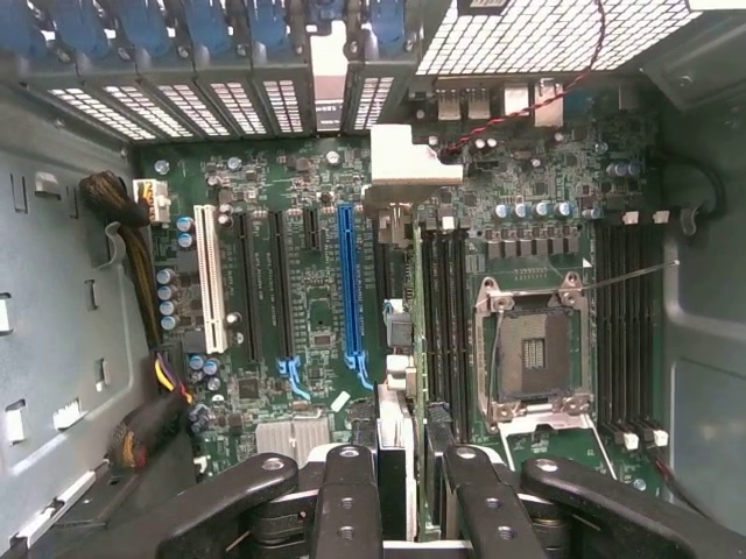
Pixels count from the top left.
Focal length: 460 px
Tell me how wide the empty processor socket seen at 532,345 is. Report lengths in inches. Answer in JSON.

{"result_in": 1.9}

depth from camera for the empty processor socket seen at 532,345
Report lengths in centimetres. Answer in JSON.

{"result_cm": 29.5}

